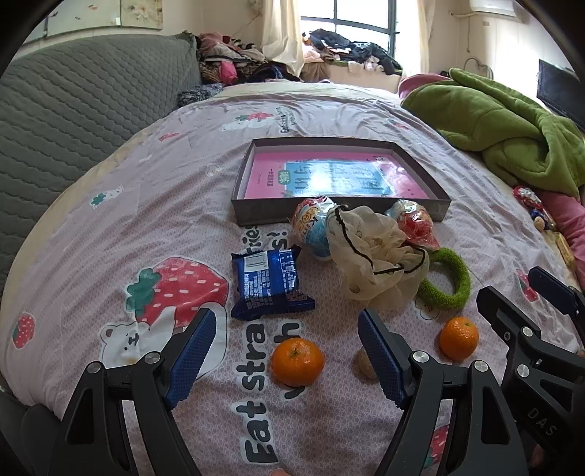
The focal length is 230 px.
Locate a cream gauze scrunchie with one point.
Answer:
[376, 264]

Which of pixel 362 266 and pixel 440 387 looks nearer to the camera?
pixel 440 387

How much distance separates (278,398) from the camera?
0.138 metres

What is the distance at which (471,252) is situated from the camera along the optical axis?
22.6 cm

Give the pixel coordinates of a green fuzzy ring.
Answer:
(449,282)

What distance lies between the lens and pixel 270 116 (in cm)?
58.9

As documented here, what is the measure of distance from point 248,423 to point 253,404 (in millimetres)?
16

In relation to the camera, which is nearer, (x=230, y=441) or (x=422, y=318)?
(x=230, y=441)

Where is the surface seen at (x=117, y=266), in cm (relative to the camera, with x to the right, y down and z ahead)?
(-20.6, 1.8, 21.4)

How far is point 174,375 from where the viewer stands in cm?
6.4

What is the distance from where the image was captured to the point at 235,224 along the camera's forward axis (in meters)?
0.269

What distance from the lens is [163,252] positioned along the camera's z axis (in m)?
0.237

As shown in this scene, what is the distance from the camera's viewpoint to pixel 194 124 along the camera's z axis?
0.582 metres

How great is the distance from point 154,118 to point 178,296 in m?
1.085

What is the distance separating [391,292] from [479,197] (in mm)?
368

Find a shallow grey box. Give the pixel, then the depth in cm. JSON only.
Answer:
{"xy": [248, 212], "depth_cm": 26.6}

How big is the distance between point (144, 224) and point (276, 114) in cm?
53.1

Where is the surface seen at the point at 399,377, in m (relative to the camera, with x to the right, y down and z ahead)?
(0.039, 0.045, 0.064)

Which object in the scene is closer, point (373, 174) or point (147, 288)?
point (147, 288)

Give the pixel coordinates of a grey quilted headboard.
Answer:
(73,110)

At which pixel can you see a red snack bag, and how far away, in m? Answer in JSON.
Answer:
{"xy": [416, 223], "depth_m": 0.196}

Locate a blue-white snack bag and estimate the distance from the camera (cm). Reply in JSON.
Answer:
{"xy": [268, 282], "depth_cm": 18.4}

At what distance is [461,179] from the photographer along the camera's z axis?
1.221ft
